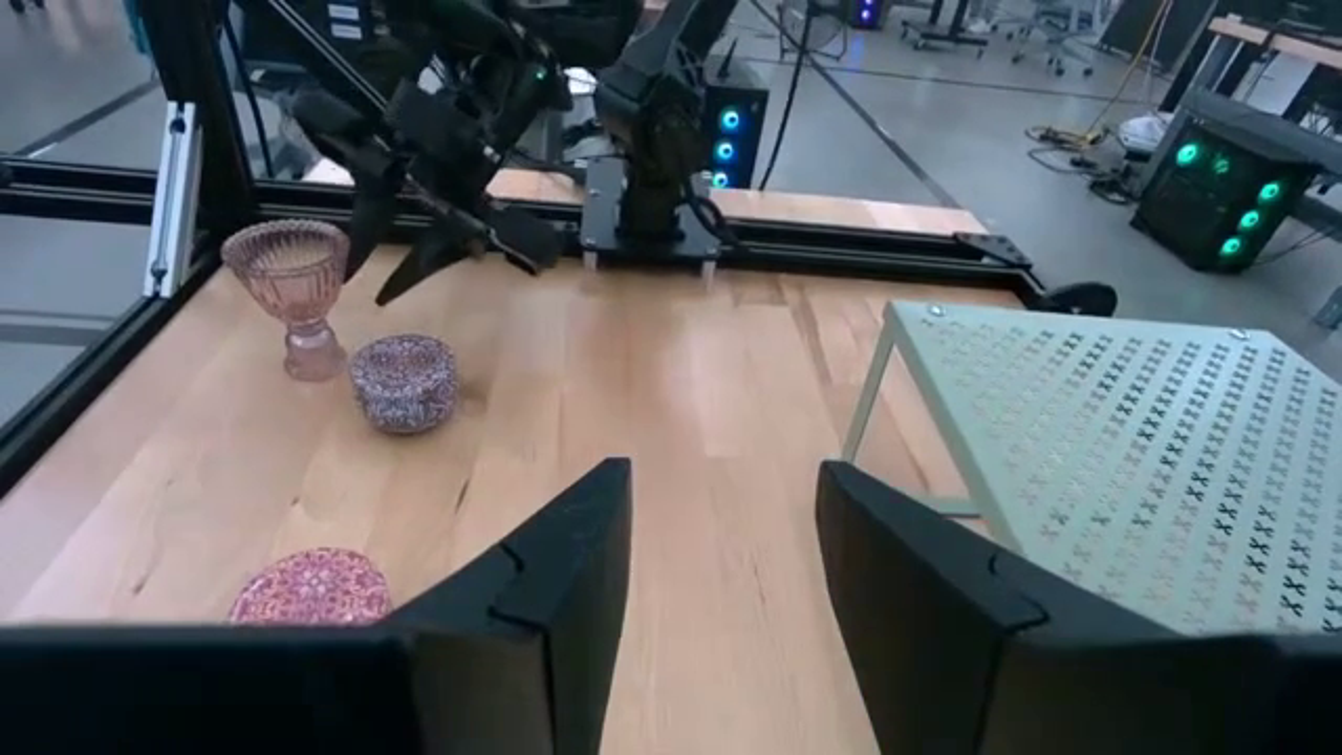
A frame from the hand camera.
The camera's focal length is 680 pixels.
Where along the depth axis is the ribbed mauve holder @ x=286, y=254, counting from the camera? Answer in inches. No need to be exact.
Around 17 in
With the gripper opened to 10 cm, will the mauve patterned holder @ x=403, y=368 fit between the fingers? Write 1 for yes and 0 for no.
1
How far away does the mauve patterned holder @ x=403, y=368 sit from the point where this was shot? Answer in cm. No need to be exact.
Around 41 cm
